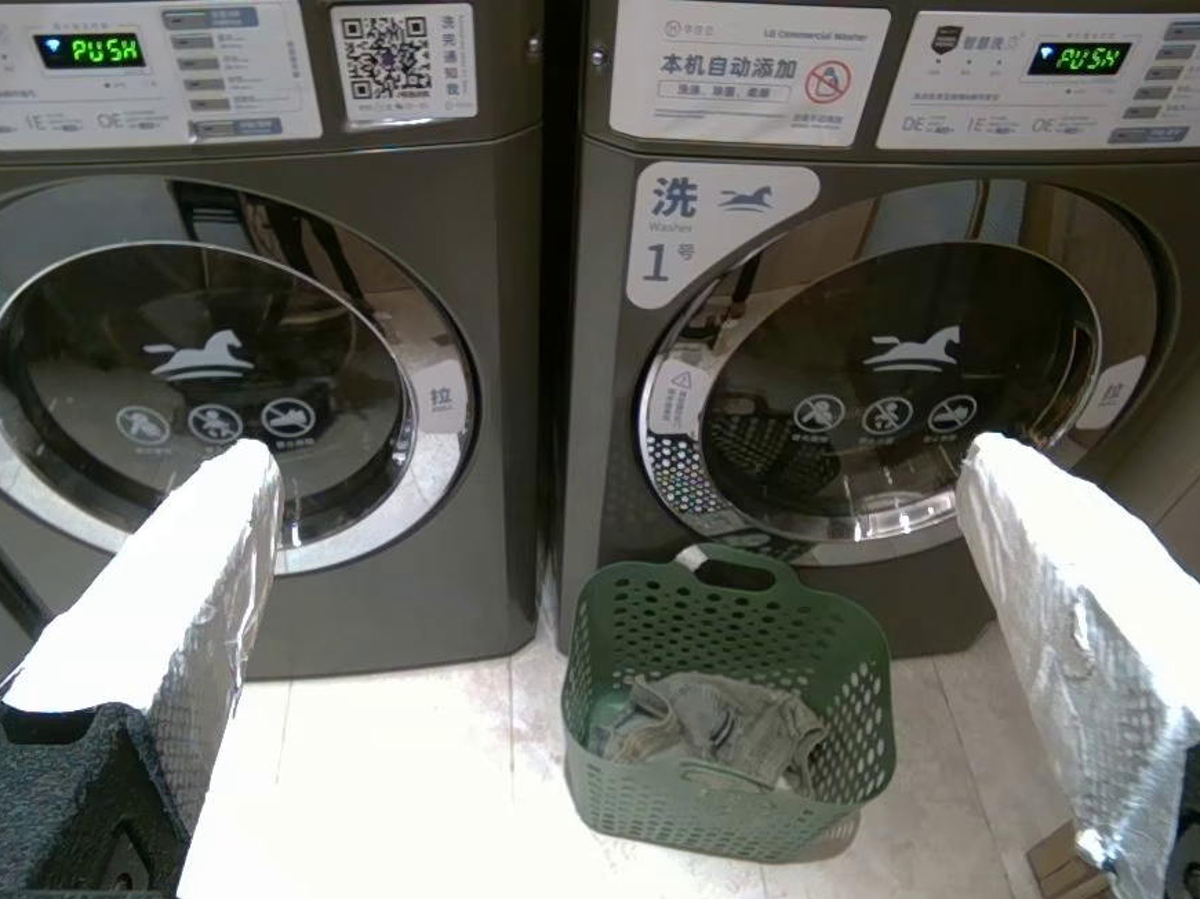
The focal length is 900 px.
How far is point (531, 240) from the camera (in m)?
0.829
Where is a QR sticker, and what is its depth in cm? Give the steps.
Position in the image: (408, 77)
Edge pixels: (339, 65), (472, 62)
Size in pixels = √((472 − 339)² + (65 − 62)²) = 133 px
Actual size ≈ 9.8 cm
Depth = focal length × actual size ÷ size in pixels = 900 × 9.8 ÷ 133 = 66.3 cm
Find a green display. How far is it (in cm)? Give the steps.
Position in the image: (1064, 57)
Edge pixels: (1033, 58), (1126, 58)
Size in pixels = 1126 − 1033 = 93 px
Actual size ≈ 7.1 cm
Depth = focal length × actual size ÷ size in pixels = 900 × 7.1 ÷ 93 = 68.7 cm
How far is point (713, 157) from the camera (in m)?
0.724
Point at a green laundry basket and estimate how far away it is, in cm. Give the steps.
Position in the image: (782, 636)
Edge pixels: (708, 852), (756, 556)
Size in pixels = √((756 − 708)² + (852 − 556)²) = 300 px
Actual size ≈ 39.3 cm
Depth = focal length × actual size ÷ size in pixels = 900 × 39.3 ÷ 300 = 117.9 cm
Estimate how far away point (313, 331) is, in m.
0.875
